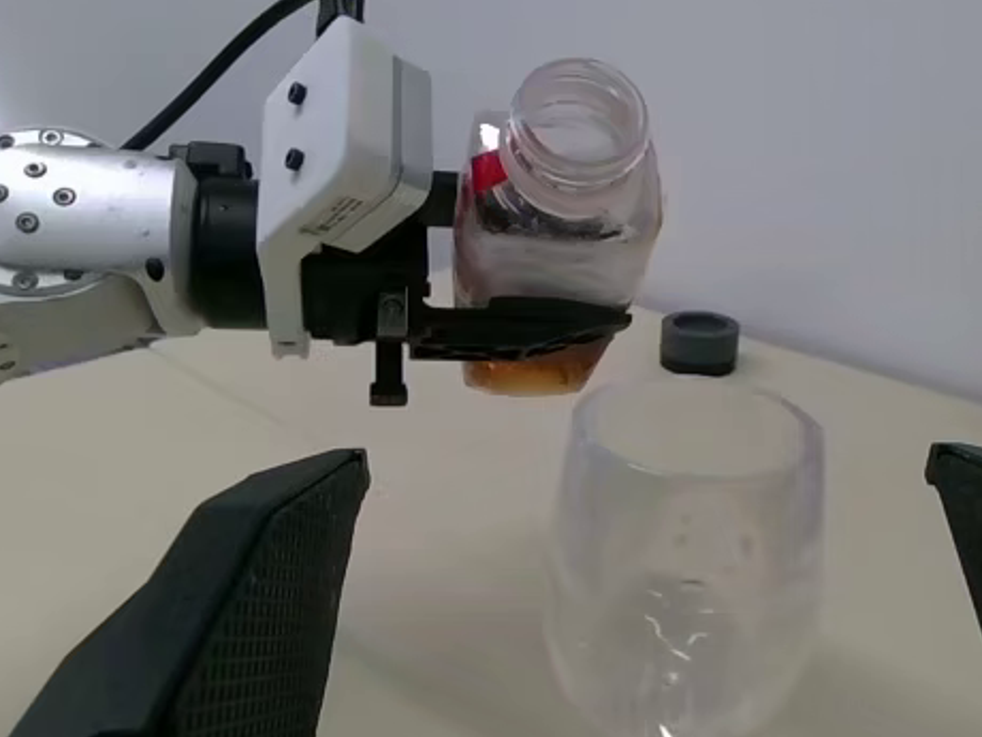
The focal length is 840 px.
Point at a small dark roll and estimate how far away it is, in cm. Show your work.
Position in the image: (701, 340)
Edge pixels: (661, 340), (738, 346)
Apparent size = √((738 − 661)² + (346 − 340)²) = 77 px
True size ≈ 6.0 cm
Depth = focal length × true size ÷ apparent size = 840 × 6.0 ÷ 77 = 65.5 cm
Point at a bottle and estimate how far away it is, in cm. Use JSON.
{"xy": [545, 201], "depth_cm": 22.6}
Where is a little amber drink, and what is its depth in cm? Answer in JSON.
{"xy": [528, 370], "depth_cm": 28.0}
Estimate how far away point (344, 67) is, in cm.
20.7
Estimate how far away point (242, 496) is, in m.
0.079
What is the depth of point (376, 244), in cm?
24.5
